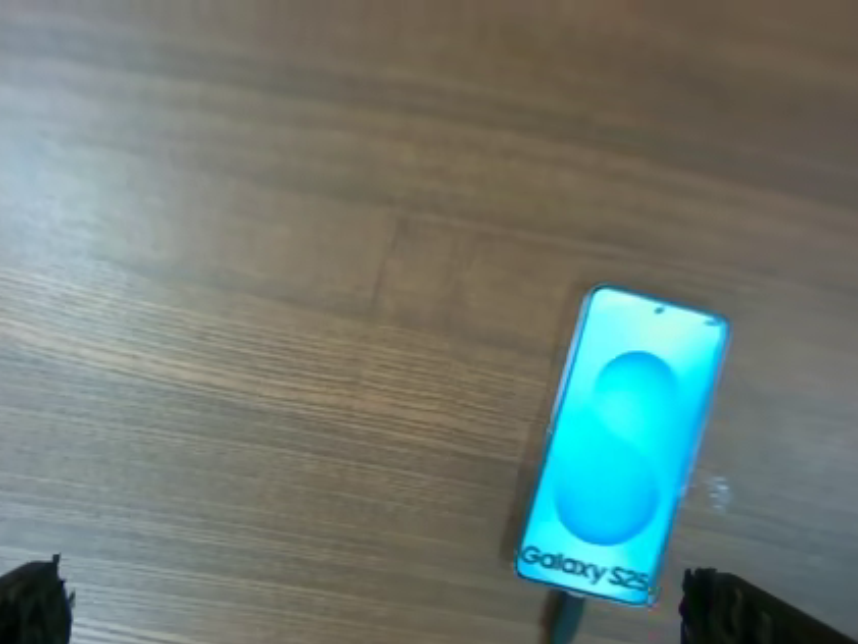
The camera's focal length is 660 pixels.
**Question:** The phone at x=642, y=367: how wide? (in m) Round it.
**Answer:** I'd estimate 0.07 m.

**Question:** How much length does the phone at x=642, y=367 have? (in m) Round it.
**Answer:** Somewhere around 0.14 m.

